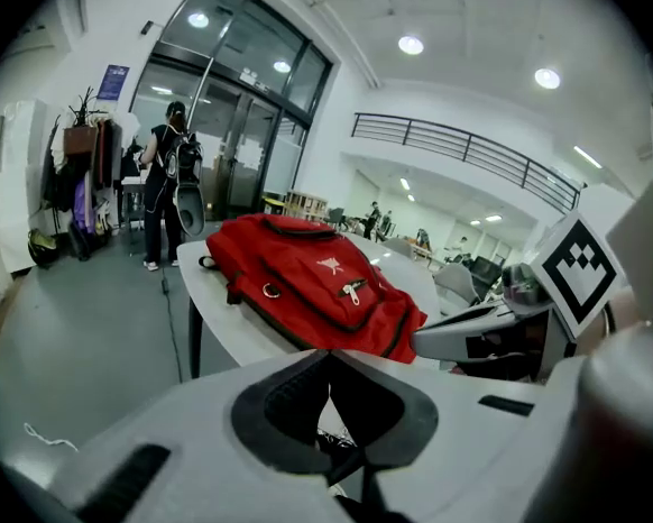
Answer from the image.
- Guess how far the point at (356, 312) is from the lens. Give it in m. A rough figure will do.
- 0.3 metres
- Tell me how far into the scene the point at (172, 303) sits, measured from the camera.
a. 0.5 metres
b. 1.8 metres
c. 1.0 metres
- c. 1.0 metres
- Between the point at (394, 119) and the point at (466, 323), which is nearer the lens?
a. the point at (466, 323)
b. the point at (394, 119)
- a. the point at (466, 323)
- Distance from the point at (215, 161) to the point at (323, 129)?
a. 2.6 metres
b. 5.3 metres
c. 7.7 metres
d. 3.7 metres
- a. 2.6 metres
